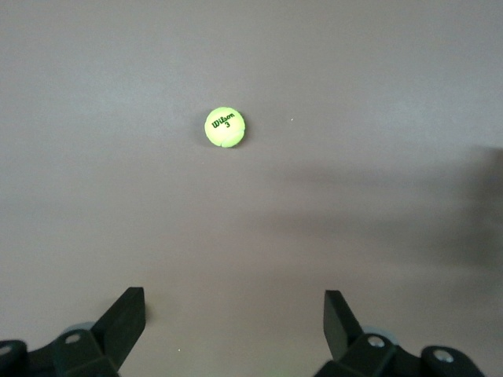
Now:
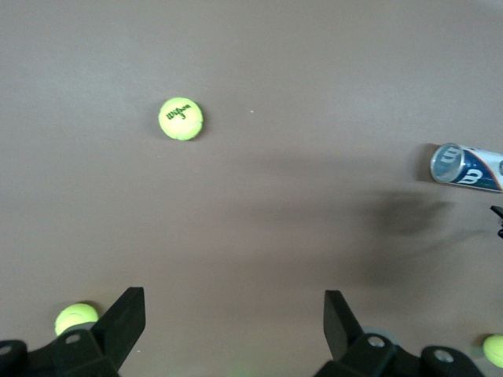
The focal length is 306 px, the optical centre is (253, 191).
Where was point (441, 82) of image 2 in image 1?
[488, 86]
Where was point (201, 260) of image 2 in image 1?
[241, 263]
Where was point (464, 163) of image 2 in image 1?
out of view
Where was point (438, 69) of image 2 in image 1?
[484, 74]
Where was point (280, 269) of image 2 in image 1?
[318, 275]
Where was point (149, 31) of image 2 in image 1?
[197, 46]
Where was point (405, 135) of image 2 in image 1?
[448, 142]
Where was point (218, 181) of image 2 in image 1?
[258, 187]
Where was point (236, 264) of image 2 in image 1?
[274, 268]
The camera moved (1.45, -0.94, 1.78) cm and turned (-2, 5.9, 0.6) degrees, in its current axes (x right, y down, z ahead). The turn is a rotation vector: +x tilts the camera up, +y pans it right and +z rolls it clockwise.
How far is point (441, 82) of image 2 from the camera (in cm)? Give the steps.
Same point in image 1: (488, 86)
Lens distortion: small
Without the rotation = (488, 86) rotated by (2, -5.9, -0.6) degrees = (443, 79)
Parallax in y = 79 - 82 = -3 px, too small to triangulate
Depth by eye ≈ 57.6 cm
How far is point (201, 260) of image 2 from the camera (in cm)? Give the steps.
Same point in image 1: (241, 263)
Lens distortion: small
Without the rotation = (241, 263) rotated by (2, -5.9, -0.6) degrees = (210, 253)
Parallax in x = 210 - 201 = 9 px, too small to triangulate
Depth by eye ≈ 59.6 cm
